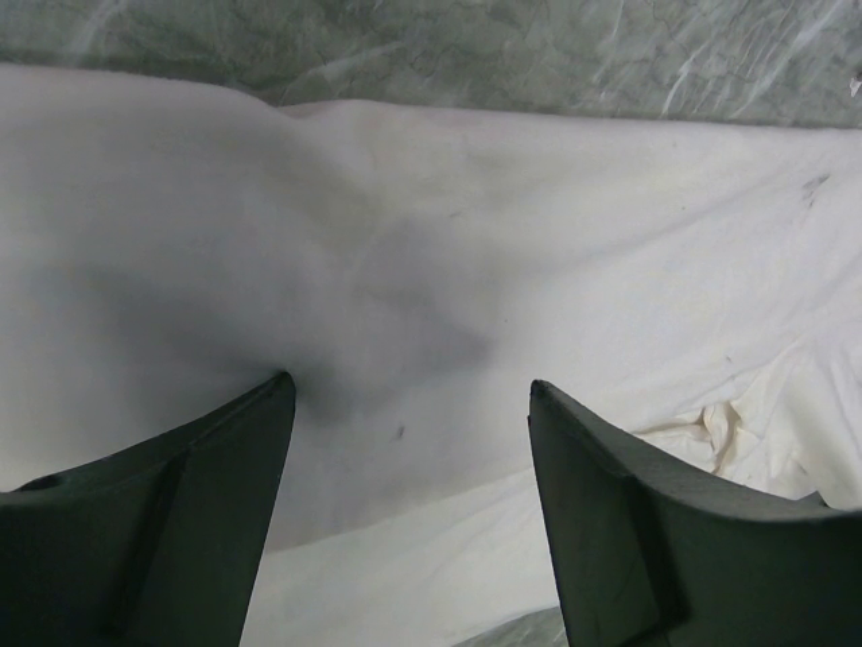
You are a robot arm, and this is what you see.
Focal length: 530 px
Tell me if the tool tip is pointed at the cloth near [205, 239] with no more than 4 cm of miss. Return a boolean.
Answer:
False
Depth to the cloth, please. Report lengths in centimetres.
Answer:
13 cm
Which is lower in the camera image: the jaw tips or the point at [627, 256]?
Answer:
The jaw tips
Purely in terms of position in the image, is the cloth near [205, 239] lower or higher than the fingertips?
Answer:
Higher
